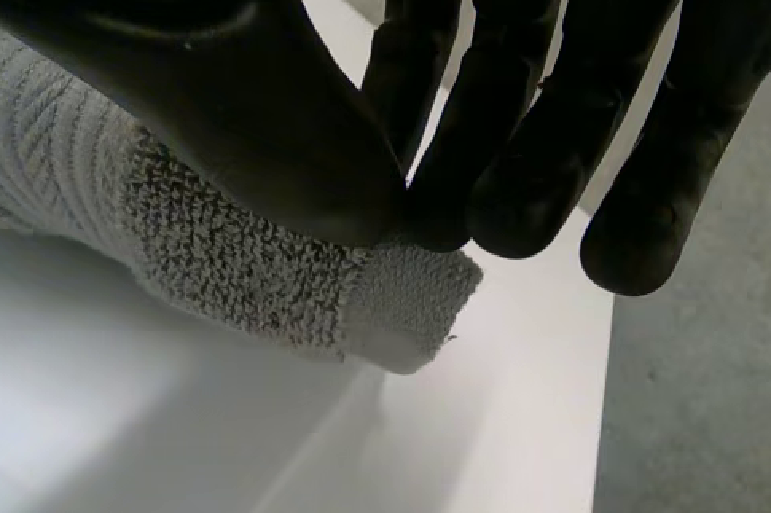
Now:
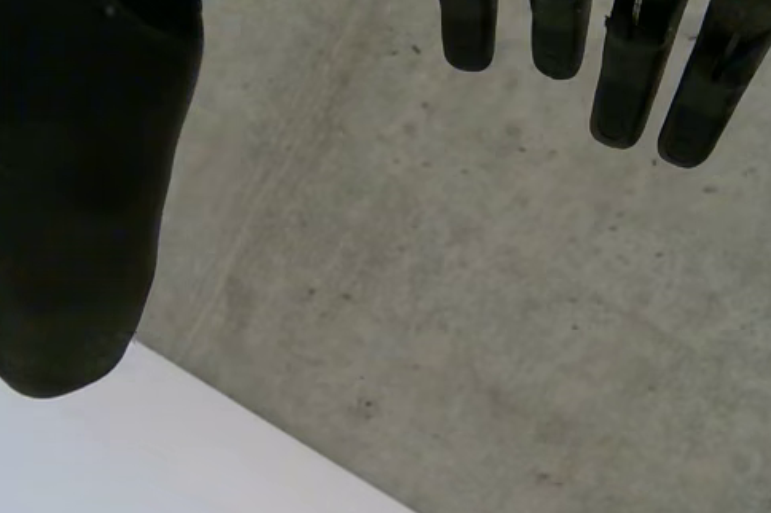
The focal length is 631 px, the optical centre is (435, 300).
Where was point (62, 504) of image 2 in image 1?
out of view
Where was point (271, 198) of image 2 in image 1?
out of view
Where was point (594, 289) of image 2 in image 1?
out of view
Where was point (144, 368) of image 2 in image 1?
out of view
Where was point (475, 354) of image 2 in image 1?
out of view
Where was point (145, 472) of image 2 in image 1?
out of view
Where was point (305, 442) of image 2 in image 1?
out of view
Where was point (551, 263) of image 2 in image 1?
out of view
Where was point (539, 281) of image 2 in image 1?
out of view
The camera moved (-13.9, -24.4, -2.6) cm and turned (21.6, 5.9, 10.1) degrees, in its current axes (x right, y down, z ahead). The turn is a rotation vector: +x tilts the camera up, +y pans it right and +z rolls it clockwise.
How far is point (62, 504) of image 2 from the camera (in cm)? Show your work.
In image 1: out of view, so can't triangulate
Estimated depth ≈ 43.4 cm
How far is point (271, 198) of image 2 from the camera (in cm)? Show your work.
In image 1: out of view, so can't triangulate
Estimated depth ≈ 67.3 cm
